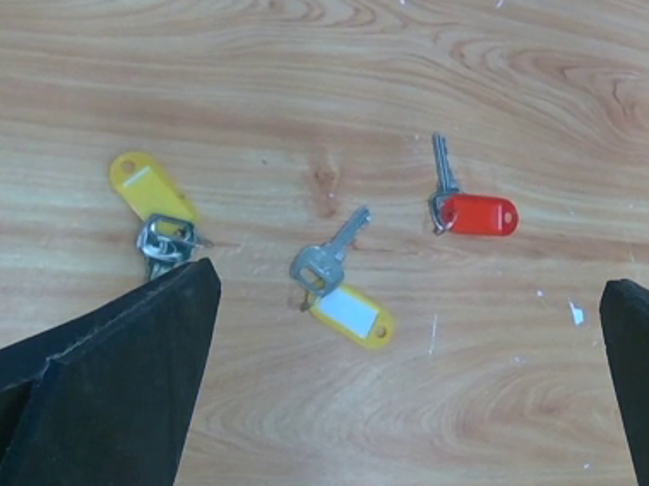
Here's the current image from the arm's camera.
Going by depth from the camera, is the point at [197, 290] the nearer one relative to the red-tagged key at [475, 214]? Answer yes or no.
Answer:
yes
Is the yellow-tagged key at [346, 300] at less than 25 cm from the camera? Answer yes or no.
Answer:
no
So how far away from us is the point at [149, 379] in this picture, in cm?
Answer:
about 11.9 cm
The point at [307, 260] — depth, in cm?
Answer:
about 33.9 cm
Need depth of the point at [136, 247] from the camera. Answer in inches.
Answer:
about 12.6 in
